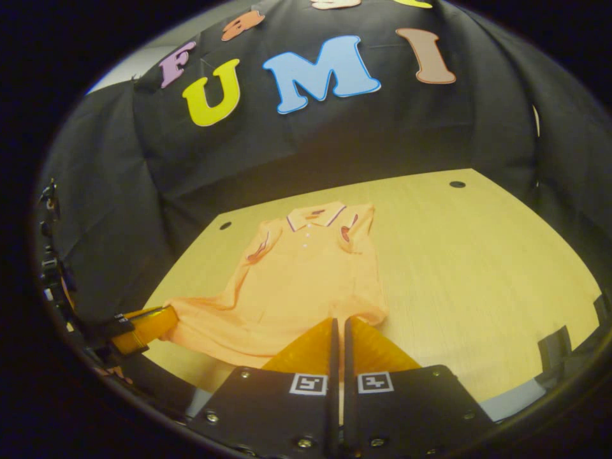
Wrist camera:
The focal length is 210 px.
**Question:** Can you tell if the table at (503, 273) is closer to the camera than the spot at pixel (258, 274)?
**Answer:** Yes.

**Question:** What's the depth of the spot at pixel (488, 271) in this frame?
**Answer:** About 0.239 m.

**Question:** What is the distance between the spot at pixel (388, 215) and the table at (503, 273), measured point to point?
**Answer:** About 0.328 m.

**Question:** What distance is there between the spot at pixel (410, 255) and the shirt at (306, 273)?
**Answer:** About 0.209 m.

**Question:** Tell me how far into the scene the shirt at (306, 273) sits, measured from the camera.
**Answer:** About 0.399 m.

